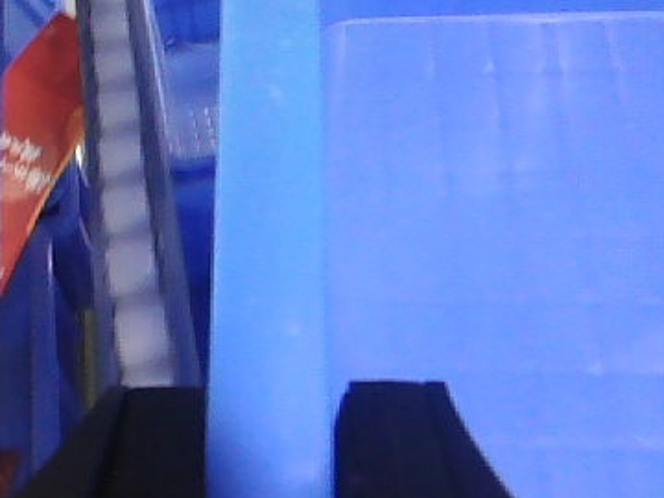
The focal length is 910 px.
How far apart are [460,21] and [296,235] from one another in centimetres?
22.8

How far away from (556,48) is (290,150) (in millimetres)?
219

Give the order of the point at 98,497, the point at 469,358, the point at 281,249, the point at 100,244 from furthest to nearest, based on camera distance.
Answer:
the point at 100,244 → the point at 469,358 → the point at 281,249 → the point at 98,497

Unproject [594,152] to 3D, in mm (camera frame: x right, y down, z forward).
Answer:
(89, -33, 317)

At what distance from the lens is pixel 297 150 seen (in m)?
0.14

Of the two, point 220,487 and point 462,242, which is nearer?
point 220,487

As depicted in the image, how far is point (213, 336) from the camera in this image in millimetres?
119

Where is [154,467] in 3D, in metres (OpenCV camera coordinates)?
(-0.019, 0.023, 0.099)

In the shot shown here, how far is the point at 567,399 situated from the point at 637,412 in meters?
0.02

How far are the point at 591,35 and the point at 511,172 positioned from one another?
0.07 metres

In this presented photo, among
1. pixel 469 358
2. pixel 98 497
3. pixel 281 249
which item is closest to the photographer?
pixel 98 497

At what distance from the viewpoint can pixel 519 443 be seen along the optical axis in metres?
0.27

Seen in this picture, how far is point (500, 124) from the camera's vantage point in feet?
1.05

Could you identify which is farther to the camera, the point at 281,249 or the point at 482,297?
the point at 482,297

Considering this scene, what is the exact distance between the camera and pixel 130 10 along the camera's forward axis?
0.55 m

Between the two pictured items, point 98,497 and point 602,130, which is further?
point 602,130

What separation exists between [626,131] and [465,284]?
0.268ft

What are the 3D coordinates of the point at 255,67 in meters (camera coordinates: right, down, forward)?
(-0.013, -0.031, 0.154)

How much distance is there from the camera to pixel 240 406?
0.352ft

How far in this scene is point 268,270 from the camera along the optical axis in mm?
130

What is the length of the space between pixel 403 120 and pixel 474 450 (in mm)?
233

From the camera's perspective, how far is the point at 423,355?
0.28 meters

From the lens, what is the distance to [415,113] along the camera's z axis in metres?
0.32
